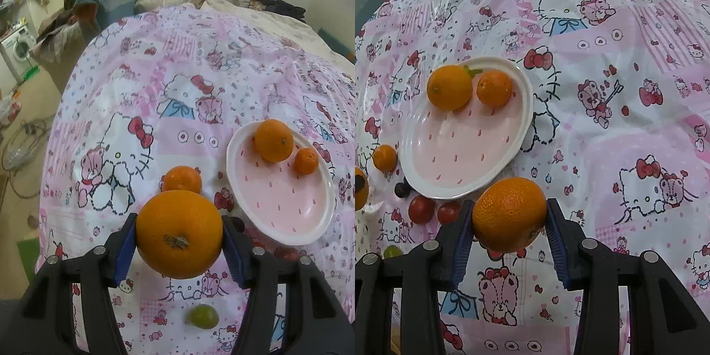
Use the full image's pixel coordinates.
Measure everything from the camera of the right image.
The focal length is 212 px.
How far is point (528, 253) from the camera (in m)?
0.18
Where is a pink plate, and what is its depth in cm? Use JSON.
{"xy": [436, 187], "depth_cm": 23.5}
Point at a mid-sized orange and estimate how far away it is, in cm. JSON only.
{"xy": [509, 215], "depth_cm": 9.6}
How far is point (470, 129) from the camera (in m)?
0.27
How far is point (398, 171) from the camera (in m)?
0.30
